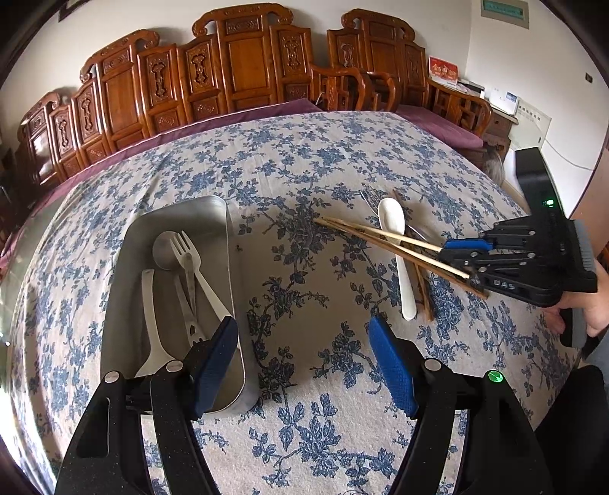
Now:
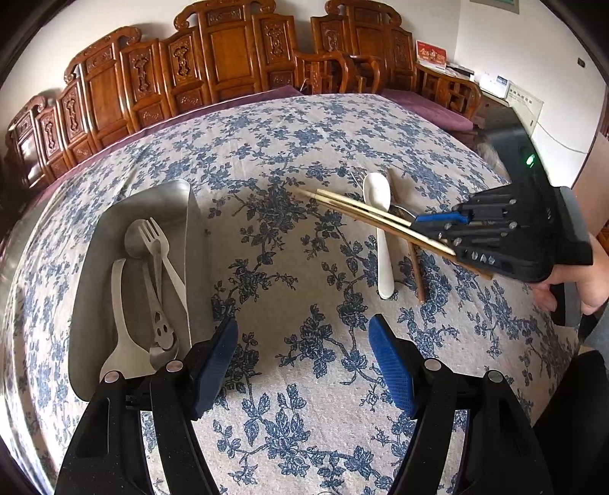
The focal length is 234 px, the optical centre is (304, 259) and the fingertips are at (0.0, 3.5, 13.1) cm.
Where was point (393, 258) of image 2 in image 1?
[413, 280]
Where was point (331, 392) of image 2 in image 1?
[359, 400]
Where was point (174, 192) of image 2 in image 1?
[207, 207]
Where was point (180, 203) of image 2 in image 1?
[213, 219]
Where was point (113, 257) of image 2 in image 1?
[141, 267]
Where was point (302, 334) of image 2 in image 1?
[334, 349]
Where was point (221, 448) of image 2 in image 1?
[256, 453]
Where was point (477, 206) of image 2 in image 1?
[500, 235]
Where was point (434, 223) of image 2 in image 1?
[461, 251]
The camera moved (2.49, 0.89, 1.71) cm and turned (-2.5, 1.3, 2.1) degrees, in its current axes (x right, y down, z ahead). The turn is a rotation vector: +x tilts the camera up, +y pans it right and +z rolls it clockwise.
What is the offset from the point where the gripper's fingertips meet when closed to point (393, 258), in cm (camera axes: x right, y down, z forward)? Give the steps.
Match in image 1: (413, 280)
Lens distortion: too large to triangulate
Depth: about 21.4 cm
Right of the camera: about 8.6 cm
Down from the camera: about -0.1 cm
From the fingertips = (right, down, depth) - fingertips = (8.6, -0.1, 21.4) - (0.0, 3.5, 13.1) = (8.6, -3.6, 8.3) cm
Between the fingers? no
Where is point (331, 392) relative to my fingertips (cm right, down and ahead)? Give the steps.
Match in image 1: (359, 400)
Lens distortion: too large to triangulate
Depth: about 14.5 cm
Right of the camera: about 1.9 cm
Down from the camera: about 9.4 cm
From the fingertips = (right, down, depth) - fingertips = (1.9, 9.4, 14.5) - (0.0, 3.5, 13.1) = (1.9, 5.9, 1.4) cm
Between the fingers? no
